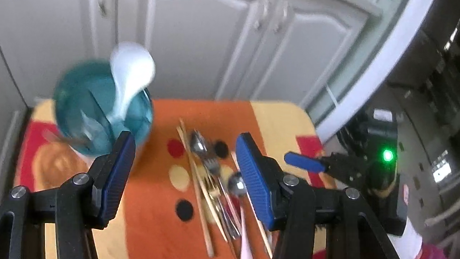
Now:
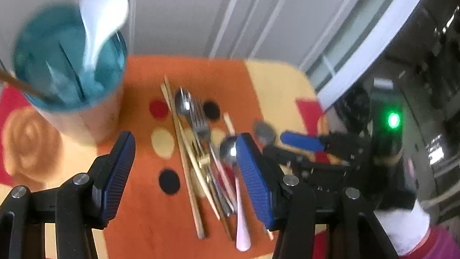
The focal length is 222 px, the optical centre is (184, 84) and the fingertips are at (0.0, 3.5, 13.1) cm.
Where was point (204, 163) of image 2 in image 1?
[214, 195]
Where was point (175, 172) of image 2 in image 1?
[189, 203]
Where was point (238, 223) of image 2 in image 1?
[242, 244]
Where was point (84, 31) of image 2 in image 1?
[114, 85]
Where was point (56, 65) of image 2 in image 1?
[88, 112]
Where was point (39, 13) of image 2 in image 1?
[74, 66]
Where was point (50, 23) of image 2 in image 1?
[82, 74]
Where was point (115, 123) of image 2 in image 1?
[139, 162]
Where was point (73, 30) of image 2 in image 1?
[102, 82]
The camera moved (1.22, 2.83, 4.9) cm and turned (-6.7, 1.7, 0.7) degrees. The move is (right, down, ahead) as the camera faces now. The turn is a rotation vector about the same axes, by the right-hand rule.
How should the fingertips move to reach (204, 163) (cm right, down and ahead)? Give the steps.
In image 1: (214, 195)
Lens distortion: too large to triangulate
Depth ≈ 27.9 cm
Right of the camera ≈ 2.6 cm
Down from the camera ≈ 10.5 cm
Offset = (right, down, depth) - fingertips = (2.6, 10.5, 27.9) - (0.0, 3.5, 13.1) = (2.6, 7.0, 14.8) cm
Between the fingers? no
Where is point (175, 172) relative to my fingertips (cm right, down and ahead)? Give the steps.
In image 1: (189, 203)
Lens distortion: too large to triangulate
Depth ≈ 26.9 cm
Right of the camera ≈ -1.2 cm
Down from the camera ≈ 11.3 cm
Offset = (right, down, depth) - fingertips = (-1.2, 11.3, 26.9) - (0.0, 3.5, 13.1) = (-1.2, 7.8, 13.8) cm
Between the fingers? no
